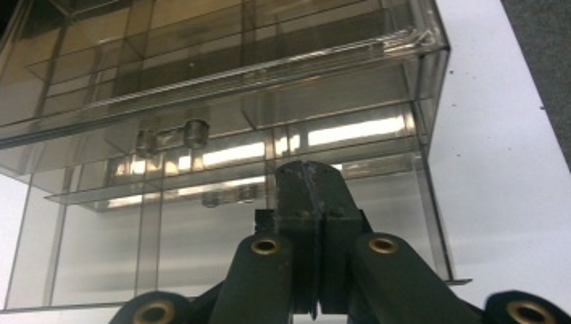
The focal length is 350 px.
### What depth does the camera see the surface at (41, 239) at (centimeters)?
Roughly 26.6 cm.

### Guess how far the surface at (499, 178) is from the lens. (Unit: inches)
Roughly 7.5 in.

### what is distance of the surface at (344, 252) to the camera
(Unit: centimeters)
Roughly 7.8 cm.

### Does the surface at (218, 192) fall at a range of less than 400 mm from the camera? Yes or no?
Yes.

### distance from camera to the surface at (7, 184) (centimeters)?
Roughly 30.4 cm.

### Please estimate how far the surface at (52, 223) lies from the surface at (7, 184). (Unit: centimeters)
Roughly 7.9 cm.

